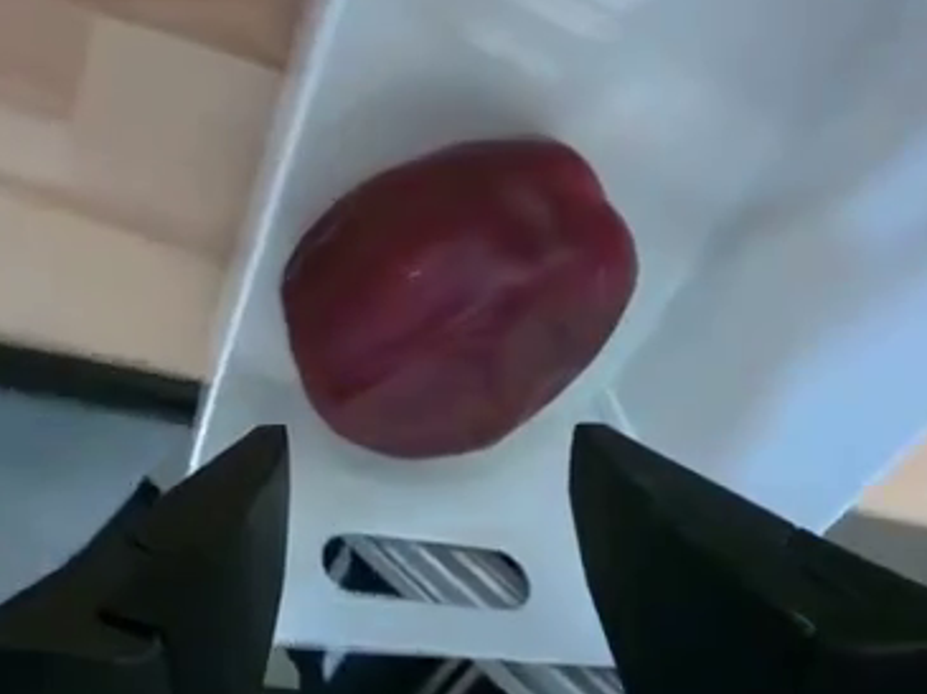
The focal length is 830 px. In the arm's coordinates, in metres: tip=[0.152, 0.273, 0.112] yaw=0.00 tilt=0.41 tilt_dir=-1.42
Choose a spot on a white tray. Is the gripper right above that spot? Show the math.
White tray: pixel (783, 181)
Spot straight below the gripper: (387, 71)
Offset right in the image ≈ 0.104 m
Offset up in the image ≈ -0.030 m
Image right, in the arm's axes = (cos(yaw), sin(yaw)) = (cos(0.00), sin(0.00)) = (1.000, 0.000)
Image up, in the arm's axes = (-sin(yaw), cos(yaw)) = (0.000, 1.000)
Move = offset right × image right + offset up × image up = 0.104 × (1.000, 0.000) + (-0.030) × (0.000, 1.000) = (0.104, -0.030) m
Target = tip + move = (0.152, 0.273) + (0.104, -0.030) = (0.256, 0.243) m
Distance to move = √(0.104² + (-0.030)²) = 0.108 m
Lined up (within 0.02 m)? 0.108 ≥ 0.02, so no
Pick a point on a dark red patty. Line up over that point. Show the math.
Dark red patty: pixel (458, 296)
Spot straight below the gripper: (387, 71)
Offset right in the image ≈ 0.012 m
Offset up in the image ≈ -0.028 m
Image right, in the arm's axes = (cos(yaw), sin(yaw)) = (cos(0.00), sin(0.00)) = (1.000, 0.000)
Image up, in the arm's axes = (-sin(yaw), cos(yaw)) = (0.000, 1.000)
Move = offset right × image right + offset up × image up = 0.012 × (1.000, 0.000) + (-0.028) × (0.000, 1.000) = (0.012, -0.028) m
Target = tip + move = (0.152, 0.273) + (0.012, -0.028) = (0.164, 0.245) m
Distance to move = √(0.012² + (-0.028)²) = 0.030 m
Lined up before the move (within 0.02 m)? 0.030 ≥ 0.02, so no
